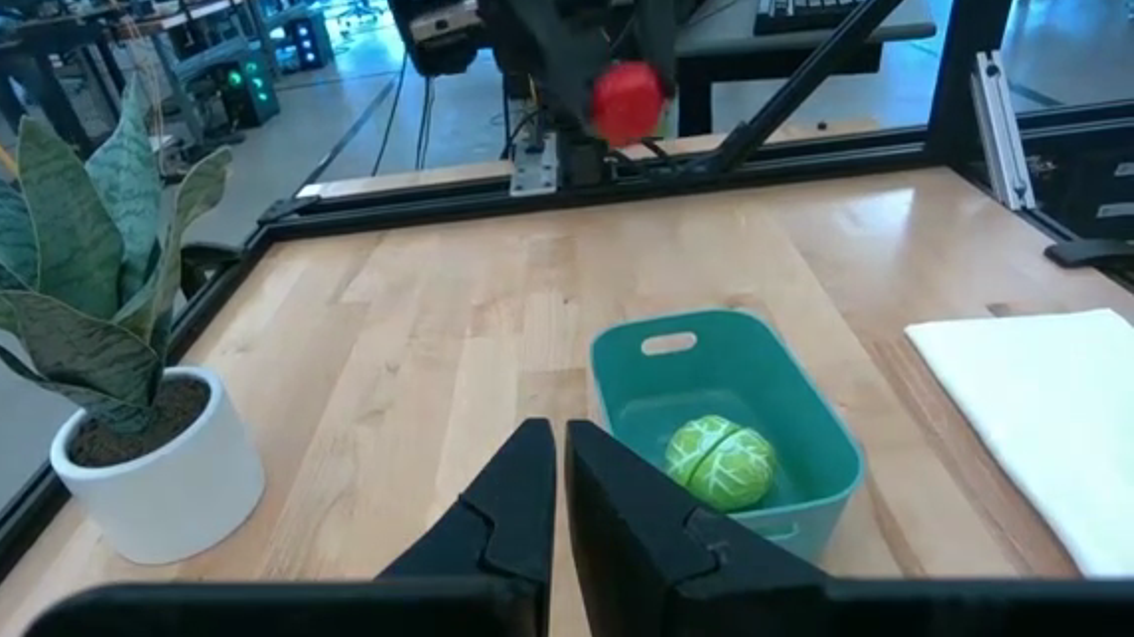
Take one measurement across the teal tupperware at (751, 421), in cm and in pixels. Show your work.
Real size: about 16.0 cm
Edges: (610, 327), (853, 489)
Apparent size = sqrt((853 - 610)^2 + (489 - 327)^2) = 292 px
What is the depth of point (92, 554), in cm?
38.3
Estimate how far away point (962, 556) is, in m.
0.297
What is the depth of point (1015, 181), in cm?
55.8
